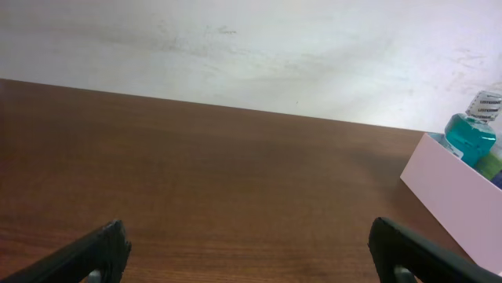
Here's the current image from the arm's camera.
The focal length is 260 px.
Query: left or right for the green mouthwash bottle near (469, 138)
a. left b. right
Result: b. right
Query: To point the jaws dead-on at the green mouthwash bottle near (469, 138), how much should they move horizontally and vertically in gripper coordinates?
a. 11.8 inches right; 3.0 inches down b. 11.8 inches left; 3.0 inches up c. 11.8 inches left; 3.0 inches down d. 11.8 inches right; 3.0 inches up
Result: a. 11.8 inches right; 3.0 inches down
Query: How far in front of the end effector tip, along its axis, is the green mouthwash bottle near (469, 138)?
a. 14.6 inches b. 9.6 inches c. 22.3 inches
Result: b. 9.6 inches
